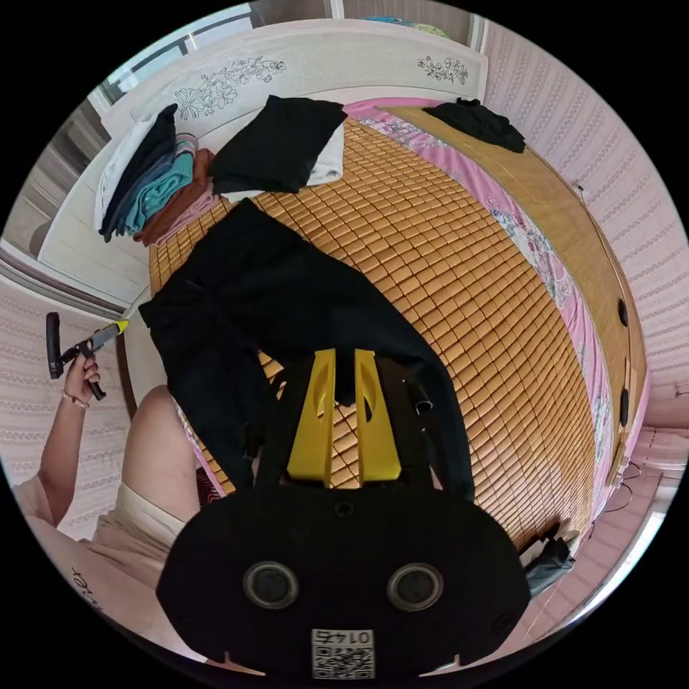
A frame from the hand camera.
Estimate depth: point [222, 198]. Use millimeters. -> roughly 328 millimeters
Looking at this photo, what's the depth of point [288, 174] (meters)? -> roughly 0.253 meters
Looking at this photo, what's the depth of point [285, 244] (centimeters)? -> roughly 29.5 centimeters
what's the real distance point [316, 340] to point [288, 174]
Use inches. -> roughly 11.5 inches
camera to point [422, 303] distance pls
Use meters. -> roughly 0.287 meters
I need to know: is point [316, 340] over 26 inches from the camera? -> no
